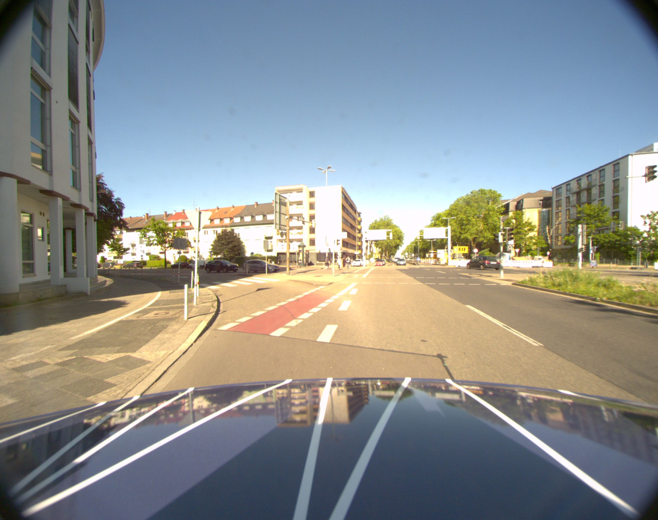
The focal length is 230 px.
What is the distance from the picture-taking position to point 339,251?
42.5 meters

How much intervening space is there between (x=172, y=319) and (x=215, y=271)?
23509 millimetres

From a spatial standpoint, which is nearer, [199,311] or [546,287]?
[199,311]

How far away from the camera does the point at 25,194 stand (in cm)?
879

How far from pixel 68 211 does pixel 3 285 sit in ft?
22.3

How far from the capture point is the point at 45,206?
1071 cm

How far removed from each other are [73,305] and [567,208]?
76618 millimetres

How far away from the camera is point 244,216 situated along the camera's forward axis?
193 feet

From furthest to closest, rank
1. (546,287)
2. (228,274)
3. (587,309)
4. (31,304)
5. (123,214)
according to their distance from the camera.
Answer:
(123,214) → (228,274) → (546,287) → (31,304) → (587,309)

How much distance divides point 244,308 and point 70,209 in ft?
37.0

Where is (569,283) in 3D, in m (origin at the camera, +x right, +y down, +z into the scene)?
(8.77, 0.78, 8.47)

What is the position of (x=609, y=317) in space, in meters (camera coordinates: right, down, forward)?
(7.14, 1.39, 5.91)

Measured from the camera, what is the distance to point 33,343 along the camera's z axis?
4.50 m

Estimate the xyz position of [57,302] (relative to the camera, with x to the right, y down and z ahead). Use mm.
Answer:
(-9706, 1407, 8230)

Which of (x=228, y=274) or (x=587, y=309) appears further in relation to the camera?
(x=228, y=274)

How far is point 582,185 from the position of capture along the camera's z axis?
47203mm

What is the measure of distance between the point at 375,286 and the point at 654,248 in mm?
52210

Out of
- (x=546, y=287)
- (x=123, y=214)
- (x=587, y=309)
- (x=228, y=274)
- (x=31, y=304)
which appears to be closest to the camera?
(x=587, y=309)

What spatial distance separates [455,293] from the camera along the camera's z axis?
33.8ft

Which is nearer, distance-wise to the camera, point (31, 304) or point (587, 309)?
point (587, 309)

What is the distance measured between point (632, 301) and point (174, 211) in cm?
8934

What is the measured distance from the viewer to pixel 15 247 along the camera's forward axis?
709 cm

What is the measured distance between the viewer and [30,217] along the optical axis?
9.81 meters
